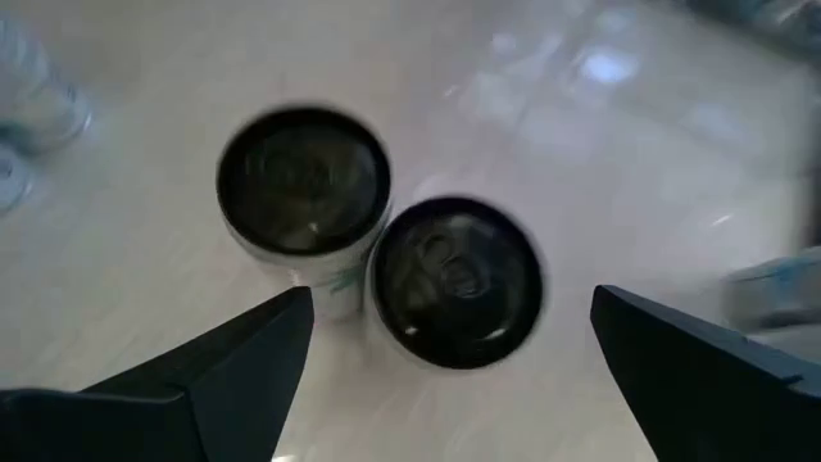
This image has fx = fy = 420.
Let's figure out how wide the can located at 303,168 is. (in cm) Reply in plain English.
Somewhere near 5.7 centimetres.
